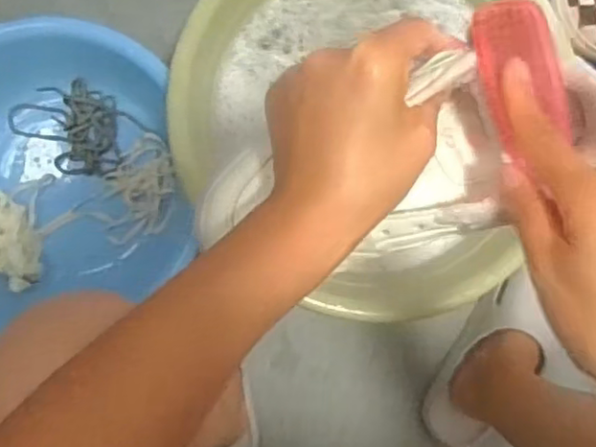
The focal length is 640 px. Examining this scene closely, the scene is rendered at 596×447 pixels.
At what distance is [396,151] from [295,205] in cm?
5.4

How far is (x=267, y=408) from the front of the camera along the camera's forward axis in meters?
0.770

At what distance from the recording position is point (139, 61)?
0.675 meters

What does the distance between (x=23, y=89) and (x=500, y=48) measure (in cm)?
58.5

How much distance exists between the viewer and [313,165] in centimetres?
29.0

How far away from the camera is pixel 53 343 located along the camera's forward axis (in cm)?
38.4

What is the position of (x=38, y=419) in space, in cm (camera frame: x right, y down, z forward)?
(-11.0, 8.1, 28.8)

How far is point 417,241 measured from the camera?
1.156 ft

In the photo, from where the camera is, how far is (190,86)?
23.99 inches

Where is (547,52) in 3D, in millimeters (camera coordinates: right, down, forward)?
(129, -89, 318)

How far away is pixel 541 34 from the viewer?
318 millimetres

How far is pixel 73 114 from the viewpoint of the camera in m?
0.740

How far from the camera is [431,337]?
2.575ft

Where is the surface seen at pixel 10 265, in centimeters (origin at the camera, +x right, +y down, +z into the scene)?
(-31.3, 4.1, 71.3)
